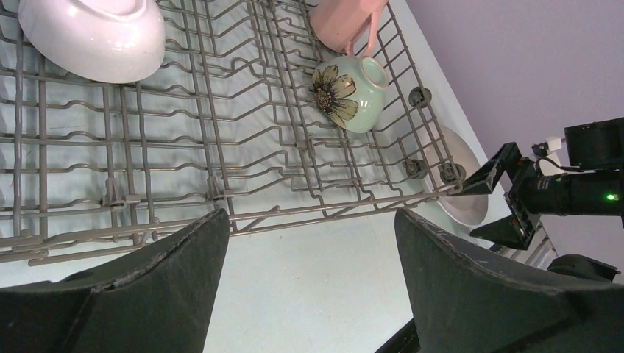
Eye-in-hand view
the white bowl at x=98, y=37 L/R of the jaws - Left.
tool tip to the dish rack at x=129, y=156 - 8.2in.
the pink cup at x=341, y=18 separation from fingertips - 15.7in.
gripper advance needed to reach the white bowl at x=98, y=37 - 6.6in.
